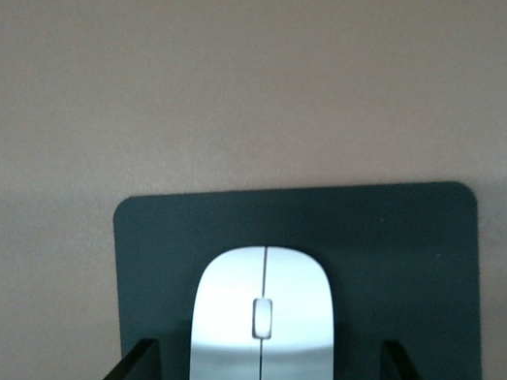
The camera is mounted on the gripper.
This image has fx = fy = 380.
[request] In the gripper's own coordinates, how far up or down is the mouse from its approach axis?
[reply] up by 0.013 m
